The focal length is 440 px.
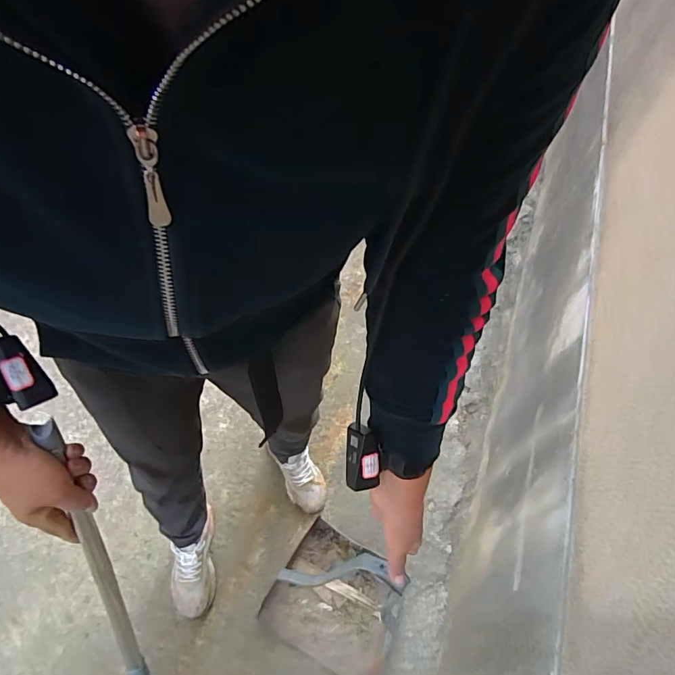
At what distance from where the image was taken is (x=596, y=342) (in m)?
0.854

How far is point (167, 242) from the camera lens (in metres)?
0.213

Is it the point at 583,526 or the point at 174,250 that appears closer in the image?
the point at 174,250

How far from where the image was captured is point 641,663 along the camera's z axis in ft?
1.484

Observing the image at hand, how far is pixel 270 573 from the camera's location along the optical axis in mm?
1106

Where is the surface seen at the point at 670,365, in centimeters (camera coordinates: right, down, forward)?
(43.4, 4.0, 60.7)

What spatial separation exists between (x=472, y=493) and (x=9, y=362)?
3.674ft

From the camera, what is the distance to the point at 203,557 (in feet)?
3.408

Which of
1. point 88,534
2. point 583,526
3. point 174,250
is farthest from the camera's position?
point 583,526

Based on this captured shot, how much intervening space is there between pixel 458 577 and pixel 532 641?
416 millimetres

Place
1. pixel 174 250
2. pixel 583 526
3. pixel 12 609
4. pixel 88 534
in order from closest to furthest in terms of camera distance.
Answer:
pixel 174 250, pixel 88 534, pixel 583 526, pixel 12 609

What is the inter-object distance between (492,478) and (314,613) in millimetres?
552

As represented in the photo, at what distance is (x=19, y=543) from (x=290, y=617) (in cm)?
73.8

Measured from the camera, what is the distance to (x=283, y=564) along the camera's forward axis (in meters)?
1.127

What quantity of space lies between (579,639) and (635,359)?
402 mm

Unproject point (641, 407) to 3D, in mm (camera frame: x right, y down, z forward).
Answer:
(416, 99, 632)

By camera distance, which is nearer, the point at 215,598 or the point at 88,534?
the point at 88,534

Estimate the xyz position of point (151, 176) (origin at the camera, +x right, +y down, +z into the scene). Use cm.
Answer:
(-7.8, -6.6, 18.3)

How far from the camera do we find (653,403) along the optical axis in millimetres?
614

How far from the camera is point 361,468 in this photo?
463mm

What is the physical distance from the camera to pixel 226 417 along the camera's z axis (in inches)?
52.32

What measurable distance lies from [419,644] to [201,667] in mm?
508
